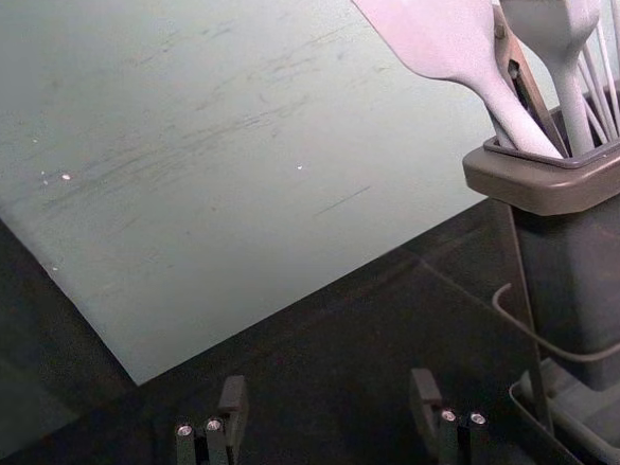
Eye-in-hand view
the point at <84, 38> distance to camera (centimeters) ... 54.8
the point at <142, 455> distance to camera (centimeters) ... 32.8
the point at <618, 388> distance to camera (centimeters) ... 22.2
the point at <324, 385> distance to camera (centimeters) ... 32.3
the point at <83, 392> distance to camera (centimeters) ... 62.3
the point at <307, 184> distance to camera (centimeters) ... 71.8
